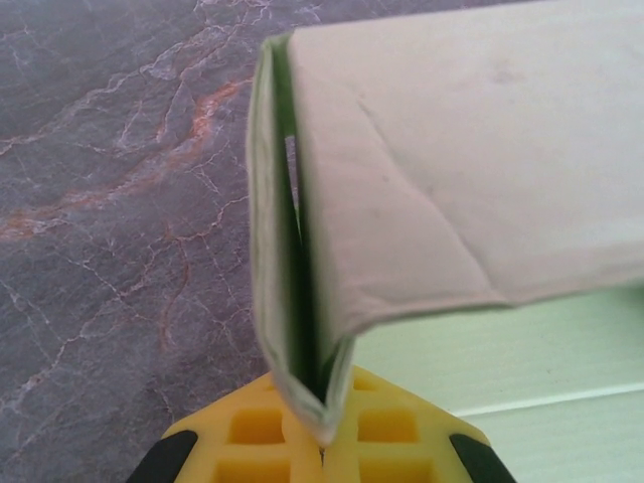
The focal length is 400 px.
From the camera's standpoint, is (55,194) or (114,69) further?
(114,69)

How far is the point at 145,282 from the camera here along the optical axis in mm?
133

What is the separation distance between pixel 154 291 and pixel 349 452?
0.097 m

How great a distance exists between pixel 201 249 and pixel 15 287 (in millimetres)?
57

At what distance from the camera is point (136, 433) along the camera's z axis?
4.66 inches

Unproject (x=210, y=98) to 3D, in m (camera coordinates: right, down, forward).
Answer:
(-0.044, -0.060, 0.164)

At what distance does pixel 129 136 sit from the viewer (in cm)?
14.9

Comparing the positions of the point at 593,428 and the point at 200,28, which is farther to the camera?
the point at 200,28

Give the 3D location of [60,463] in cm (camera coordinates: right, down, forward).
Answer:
(-7.3, 6.3, 11.1)

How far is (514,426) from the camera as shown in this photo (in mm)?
130

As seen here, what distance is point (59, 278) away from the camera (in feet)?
0.415

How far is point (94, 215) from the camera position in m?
0.136

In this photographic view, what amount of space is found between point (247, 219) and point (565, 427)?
0.436ft

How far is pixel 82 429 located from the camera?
0.115 m

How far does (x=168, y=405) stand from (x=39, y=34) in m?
0.148

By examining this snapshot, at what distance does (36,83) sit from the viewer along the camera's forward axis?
0.146 metres

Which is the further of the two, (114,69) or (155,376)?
(114,69)

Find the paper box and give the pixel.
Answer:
[433, 181]
